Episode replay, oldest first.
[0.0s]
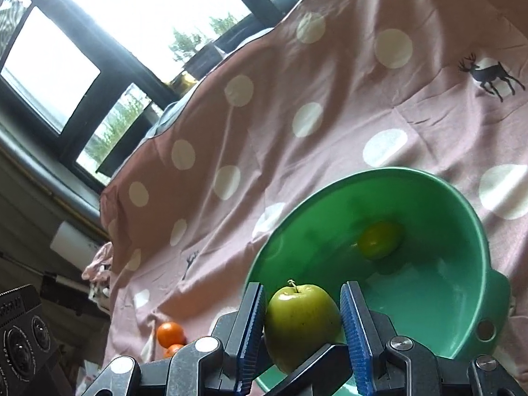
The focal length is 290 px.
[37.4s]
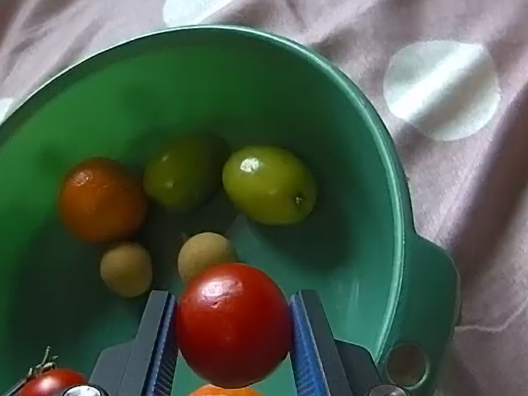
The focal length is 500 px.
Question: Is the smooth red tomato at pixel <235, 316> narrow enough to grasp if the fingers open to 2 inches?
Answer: yes

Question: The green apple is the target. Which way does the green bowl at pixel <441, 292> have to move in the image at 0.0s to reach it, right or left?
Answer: left

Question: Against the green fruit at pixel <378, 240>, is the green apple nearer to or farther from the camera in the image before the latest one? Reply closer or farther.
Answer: closer

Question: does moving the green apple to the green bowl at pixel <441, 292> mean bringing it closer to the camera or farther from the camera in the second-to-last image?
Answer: farther

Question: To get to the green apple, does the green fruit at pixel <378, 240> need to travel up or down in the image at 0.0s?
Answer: down

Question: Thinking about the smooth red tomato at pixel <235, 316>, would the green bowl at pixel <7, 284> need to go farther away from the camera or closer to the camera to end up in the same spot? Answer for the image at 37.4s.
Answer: closer

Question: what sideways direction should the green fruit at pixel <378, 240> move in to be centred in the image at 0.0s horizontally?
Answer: left

